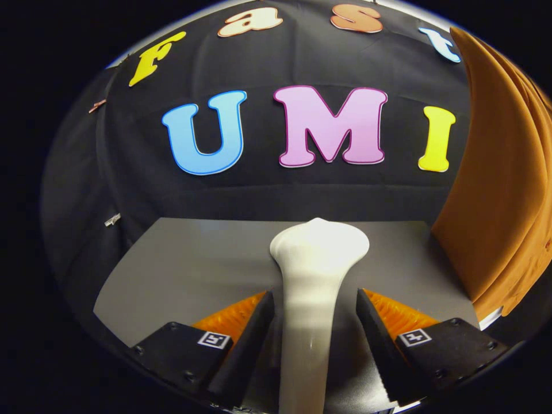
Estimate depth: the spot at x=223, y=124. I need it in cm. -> Looks like 55.1 cm.
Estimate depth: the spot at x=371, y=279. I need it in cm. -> Looks like 16.8 cm.
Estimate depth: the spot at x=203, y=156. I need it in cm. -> Looks like 61.6 cm.
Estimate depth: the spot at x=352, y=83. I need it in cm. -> Looks like 44.3 cm.
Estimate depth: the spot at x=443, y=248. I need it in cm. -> Looks like 16.0 cm.
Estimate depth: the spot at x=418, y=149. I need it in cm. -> Looks like 52.5 cm.
